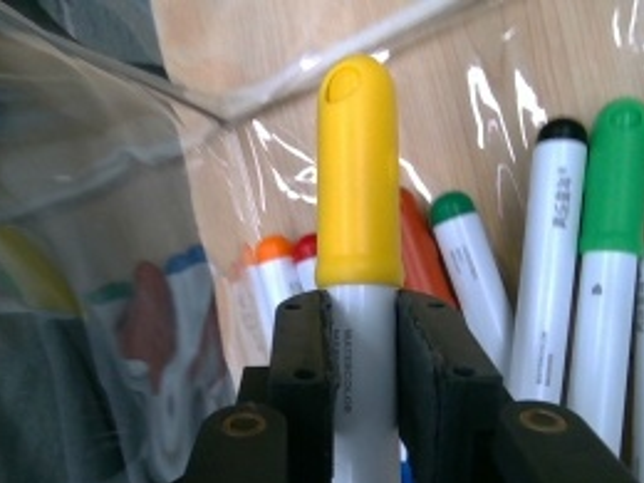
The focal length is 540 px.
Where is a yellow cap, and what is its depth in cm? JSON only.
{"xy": [357, 174], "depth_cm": 12.0}
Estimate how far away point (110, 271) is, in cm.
26.7
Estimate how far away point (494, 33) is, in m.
0.177
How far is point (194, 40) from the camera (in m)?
0.218
